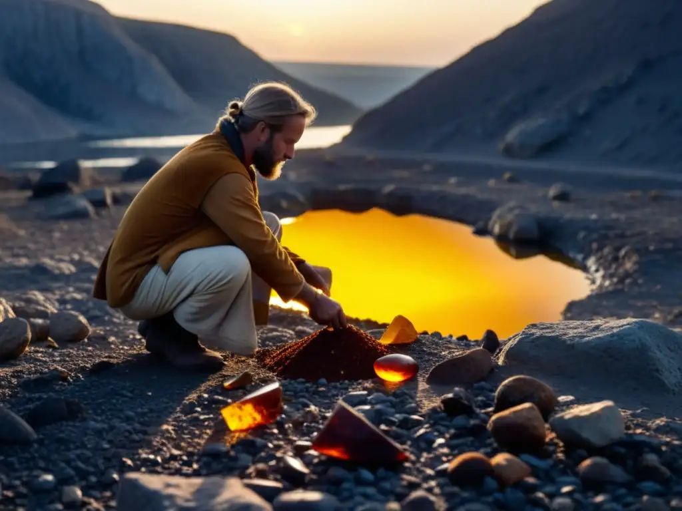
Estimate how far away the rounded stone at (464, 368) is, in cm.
302.0
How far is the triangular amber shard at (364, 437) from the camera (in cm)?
227.7
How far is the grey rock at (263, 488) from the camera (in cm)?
212.3
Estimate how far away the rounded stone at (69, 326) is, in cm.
430.5
